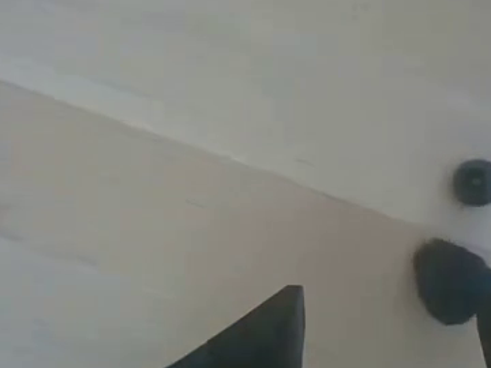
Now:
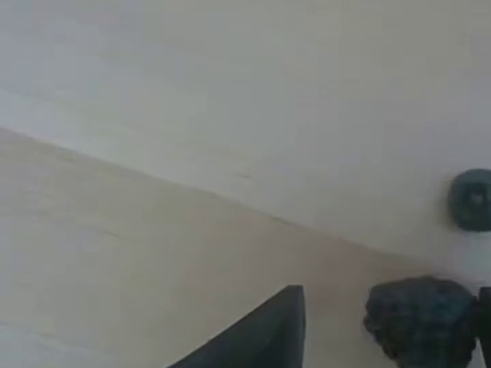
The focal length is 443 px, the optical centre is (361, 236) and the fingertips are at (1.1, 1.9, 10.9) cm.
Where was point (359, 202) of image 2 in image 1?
[386, 181]
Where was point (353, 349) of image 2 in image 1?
[381, 294]
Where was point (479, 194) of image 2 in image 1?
[478, 178]
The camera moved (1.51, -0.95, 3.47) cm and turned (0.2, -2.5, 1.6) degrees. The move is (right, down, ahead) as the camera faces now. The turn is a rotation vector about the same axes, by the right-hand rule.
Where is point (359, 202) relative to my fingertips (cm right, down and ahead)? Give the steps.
In image 1: (386, 181)
Lens distortion: small
Without the rotation = (386, 181) rotated by (-0.2, 2.5, -1.6) degrees = (404, 181)
Parallax in x = 404 - 359 = 45 px
Pixels from centre = 404 - 361 = 43 px
Depth = (focal length · move right - pixels from centre · move ahead) / parallax = (443 · 1.51 - 43 · 3.47) / 45 = (668.93 - 149.21) / 45 = 519.72 / 45 = 11.5 cm
Right of the camera = (x - centre x) · depth / focal length = (359 - 361) · 11.5 / 443 = -0.1 cm
Down from the camera = (y - centre y) · depth / focal length = (202 - 236) · 11.5 / 443 = -0.9 cm
Offset = (right, down, depth) - fingertips = (-0.1, -0.9, 11.5) - (1.1, 1.9, 10.9) = (-1.2, -2.8, 0.6) cm
Would closing now pinch that exact spot? no
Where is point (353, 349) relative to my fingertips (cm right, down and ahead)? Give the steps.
In image 1: (381, 294)
Lens distortion: small
Without the rotation = (381, 294) rotated by (-0.2, 2.5, -1.6) degrees = (402, 295)
Parallax in y = 295 - 349 = -54 px
Pixels from centre = 295 - 236 = 59 px
Depth = (focal length · move down - pixels from centre · move ahead) / parallax = (443 · (-0.95) - 59 · 3.47) / (-54) = (-420.85 - 204.73) / (-54) = -625.58 / (-54) = 11.6 cm
Right of the camera = (x - centre x) · depth / focal length = (353 - 361) · 11.6 / 443 = -0.2 cm
Down from the camera = (y - centre y) · depth / focal length = (349 - 236) · 11.6 / 443 = 3.0 cm
Offset = (right, down, depth) - fingertips = (-0.2, 3.0, 11.6) - (1.1, 1.9, 10.9) = (-1.3, 1.1, 0.7) cm
Would closing now pinch that exact spot? maybe
